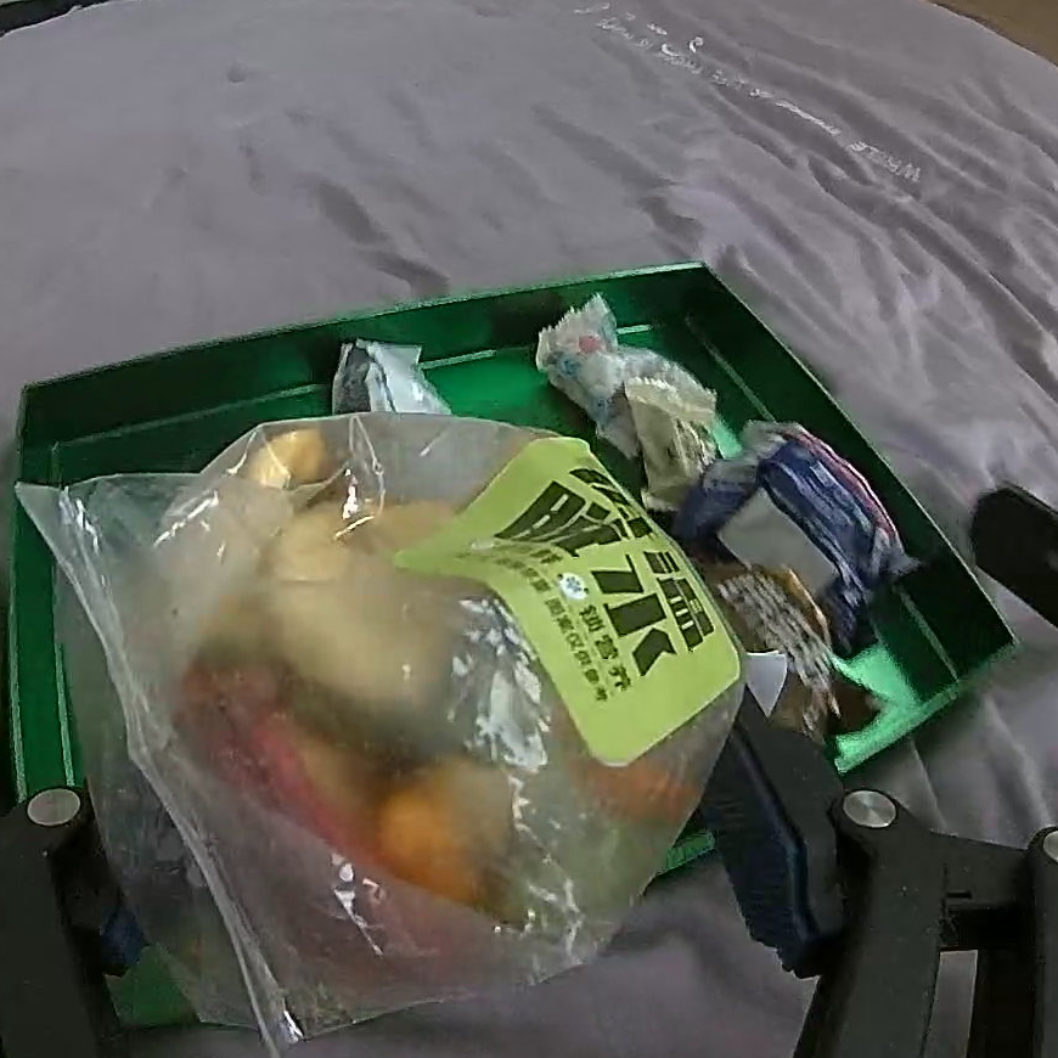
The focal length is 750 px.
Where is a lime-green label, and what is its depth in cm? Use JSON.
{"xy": [624, 626], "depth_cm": 8.3}
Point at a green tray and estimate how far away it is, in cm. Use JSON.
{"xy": [158, 412], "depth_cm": 28.4}
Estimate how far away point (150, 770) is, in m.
0.07
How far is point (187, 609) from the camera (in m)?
0.08
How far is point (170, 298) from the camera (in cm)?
32.7
